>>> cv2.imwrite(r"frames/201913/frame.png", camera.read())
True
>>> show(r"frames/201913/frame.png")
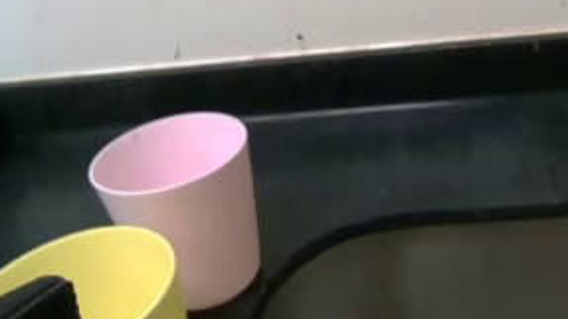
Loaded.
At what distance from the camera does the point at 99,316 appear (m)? 0.294 meters
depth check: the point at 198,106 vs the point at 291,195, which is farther the point at 198,106
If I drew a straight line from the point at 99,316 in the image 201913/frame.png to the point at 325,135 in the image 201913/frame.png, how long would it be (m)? 0.234 meters
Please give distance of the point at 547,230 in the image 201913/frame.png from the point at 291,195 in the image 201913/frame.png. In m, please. 0.163 meters
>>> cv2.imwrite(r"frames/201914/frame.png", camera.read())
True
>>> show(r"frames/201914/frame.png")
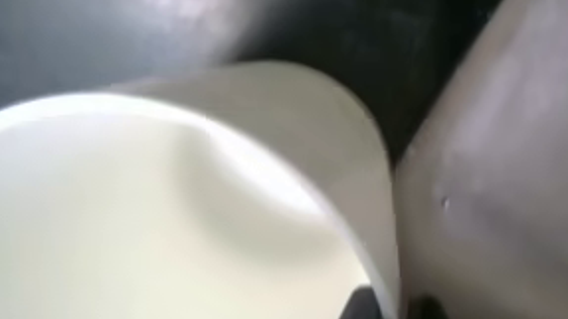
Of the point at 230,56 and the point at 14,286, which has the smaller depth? the point at 14,286
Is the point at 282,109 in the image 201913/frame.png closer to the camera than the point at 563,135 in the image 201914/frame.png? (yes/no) no
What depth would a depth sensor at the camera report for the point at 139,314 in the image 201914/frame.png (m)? 0.124 meters
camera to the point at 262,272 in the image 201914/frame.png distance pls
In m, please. 0.147 meters
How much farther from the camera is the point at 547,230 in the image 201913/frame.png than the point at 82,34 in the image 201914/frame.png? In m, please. 0.194 meters
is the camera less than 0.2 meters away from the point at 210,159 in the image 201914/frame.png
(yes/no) yes
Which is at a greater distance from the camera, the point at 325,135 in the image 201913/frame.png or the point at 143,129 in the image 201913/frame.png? the point at 325,135 in the image 201913/frame.png
